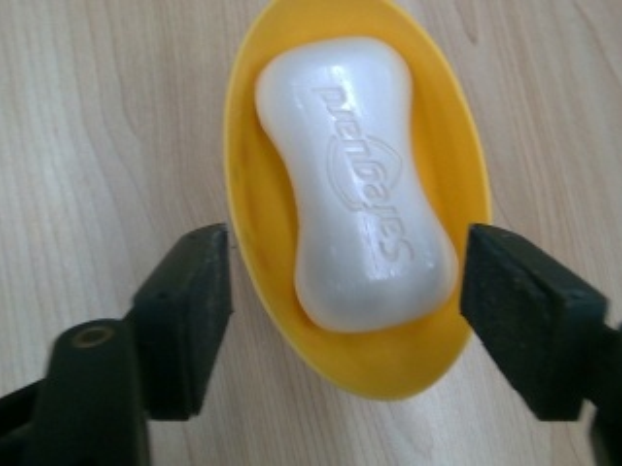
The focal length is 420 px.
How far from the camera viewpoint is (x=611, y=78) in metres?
0.179

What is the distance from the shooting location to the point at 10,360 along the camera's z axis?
17.9 centimetres

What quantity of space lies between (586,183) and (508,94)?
0.164 ft

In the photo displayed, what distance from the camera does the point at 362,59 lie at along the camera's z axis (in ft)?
0.399

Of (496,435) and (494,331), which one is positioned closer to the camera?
(494,331)

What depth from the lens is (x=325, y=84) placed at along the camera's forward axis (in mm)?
117

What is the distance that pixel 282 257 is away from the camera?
0.127m

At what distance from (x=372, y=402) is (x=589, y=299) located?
123 millimetres

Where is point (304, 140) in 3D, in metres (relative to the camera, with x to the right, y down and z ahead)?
(-0.002, -0.026, 0.117)

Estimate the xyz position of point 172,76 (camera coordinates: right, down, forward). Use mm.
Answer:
(-61, -68, 184)

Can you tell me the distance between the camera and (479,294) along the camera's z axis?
3.64 inches

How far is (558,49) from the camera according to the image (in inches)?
7.11

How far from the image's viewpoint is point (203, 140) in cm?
18.2

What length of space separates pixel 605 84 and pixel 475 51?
0.057m

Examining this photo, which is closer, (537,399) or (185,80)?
(537,399)

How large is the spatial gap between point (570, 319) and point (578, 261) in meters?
0.127
